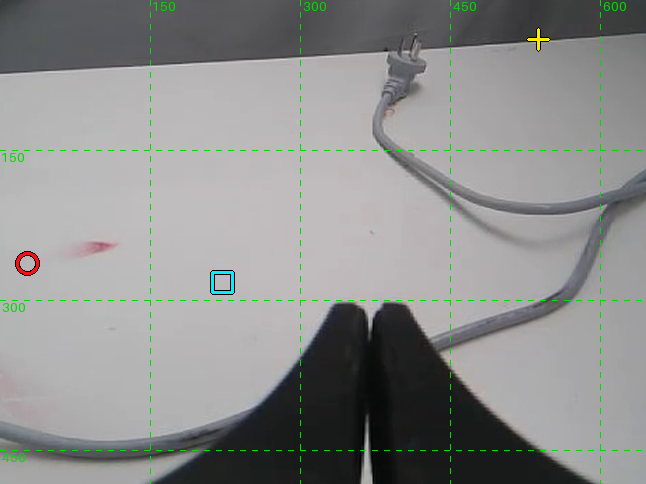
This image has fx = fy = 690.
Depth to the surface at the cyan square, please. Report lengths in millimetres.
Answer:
413 mm.
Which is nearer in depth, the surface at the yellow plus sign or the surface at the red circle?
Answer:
The surface at the red circle.
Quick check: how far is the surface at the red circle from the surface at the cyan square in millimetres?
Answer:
127 mm.
